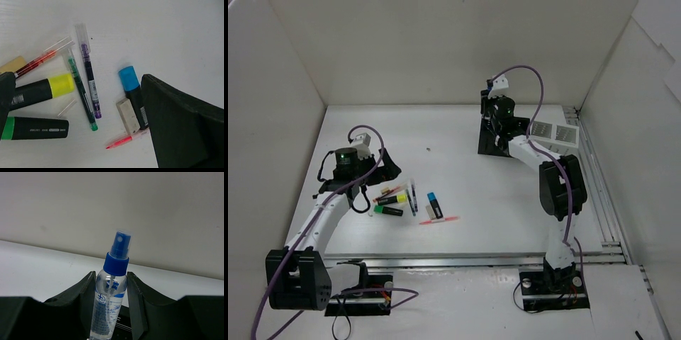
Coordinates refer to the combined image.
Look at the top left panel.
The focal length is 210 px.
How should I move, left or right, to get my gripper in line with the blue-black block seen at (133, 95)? right
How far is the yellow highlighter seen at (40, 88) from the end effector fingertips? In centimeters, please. approximately 12.7 centimeters
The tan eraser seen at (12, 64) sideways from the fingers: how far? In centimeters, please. 7.9 centimeters to the left
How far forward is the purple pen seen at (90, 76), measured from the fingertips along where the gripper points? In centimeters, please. approximately 8.3 centimeters
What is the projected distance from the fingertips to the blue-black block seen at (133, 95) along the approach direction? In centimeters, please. approximately 7.2 centimeters
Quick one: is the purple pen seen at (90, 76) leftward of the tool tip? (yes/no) no
